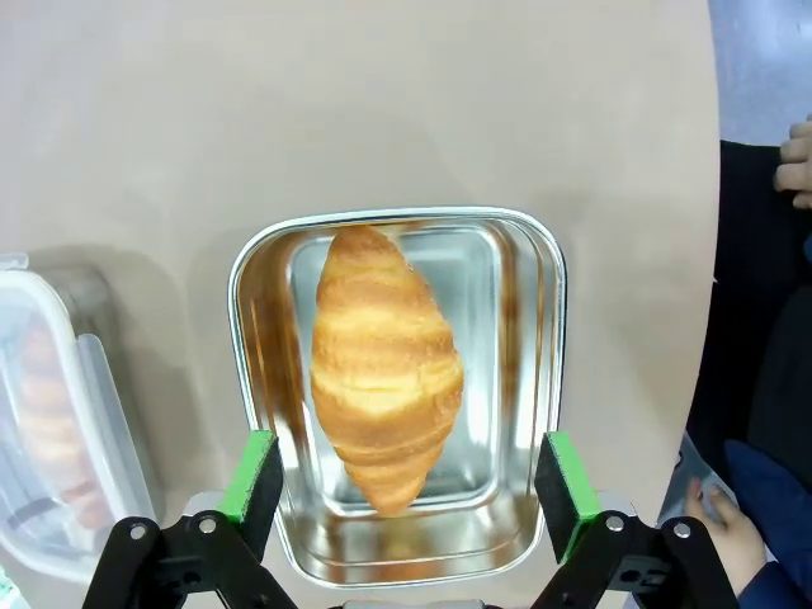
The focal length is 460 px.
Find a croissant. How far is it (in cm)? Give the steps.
Pixel: (383, 366)
Endpoints: (311, 366), (463, 377)
Size in pixels = sqrt((463 - 311)^2 + (377 - 366)^2) = 152 px
Physical size ≈ 6.5 cm
Depth = focal length * physical size / size in pixels = 460 * 6.5 / 152 = 19.7 cm
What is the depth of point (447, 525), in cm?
23.9
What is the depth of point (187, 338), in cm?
22.1
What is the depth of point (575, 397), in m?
0.24
